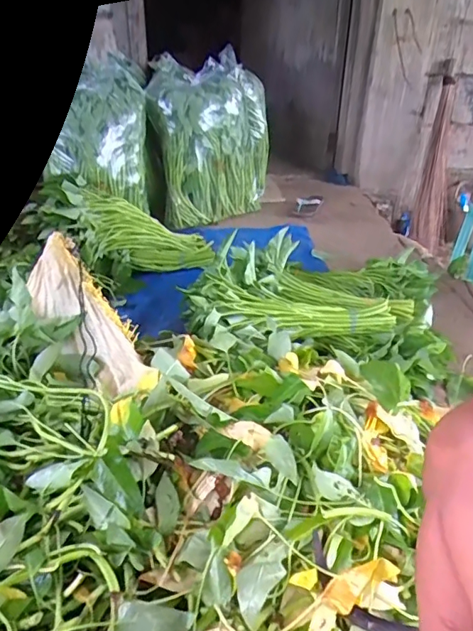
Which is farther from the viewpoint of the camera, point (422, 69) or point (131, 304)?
point (422, 69)

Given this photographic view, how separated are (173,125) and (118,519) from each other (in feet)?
4.481

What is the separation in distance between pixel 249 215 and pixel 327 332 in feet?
3.153

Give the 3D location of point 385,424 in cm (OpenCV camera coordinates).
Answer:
(26.1, 19.1, 88.6)

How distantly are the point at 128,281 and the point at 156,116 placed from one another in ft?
1.983

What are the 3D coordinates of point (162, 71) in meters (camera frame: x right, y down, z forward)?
(-0.271, -0.890, 1.843)

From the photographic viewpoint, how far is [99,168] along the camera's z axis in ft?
5.308

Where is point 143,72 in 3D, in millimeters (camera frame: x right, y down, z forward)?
(-352, -920, 1918)

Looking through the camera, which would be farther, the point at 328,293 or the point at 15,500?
the point at 328,293

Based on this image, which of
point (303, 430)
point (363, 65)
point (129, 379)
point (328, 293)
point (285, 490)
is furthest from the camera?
point (363, 65)

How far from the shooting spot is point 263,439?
79.9 cm

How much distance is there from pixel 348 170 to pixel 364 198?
0.478 ft

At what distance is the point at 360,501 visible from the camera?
0.737 metres

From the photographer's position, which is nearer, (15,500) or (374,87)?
(15,500)

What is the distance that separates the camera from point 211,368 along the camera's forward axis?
0.988m

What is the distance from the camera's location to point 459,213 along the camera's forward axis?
248.2 cm

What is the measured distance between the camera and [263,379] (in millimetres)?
931

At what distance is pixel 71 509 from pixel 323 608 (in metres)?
0.368

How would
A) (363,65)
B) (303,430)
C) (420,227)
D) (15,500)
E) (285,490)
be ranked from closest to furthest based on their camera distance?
(15,500) → (285,490) → (303,430) → (363,65) → (420,227)

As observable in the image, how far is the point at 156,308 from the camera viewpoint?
1.554 metres

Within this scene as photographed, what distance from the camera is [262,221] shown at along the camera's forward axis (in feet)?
6.823

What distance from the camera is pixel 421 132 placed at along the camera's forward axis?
85.21 inches

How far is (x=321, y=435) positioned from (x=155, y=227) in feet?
3.458
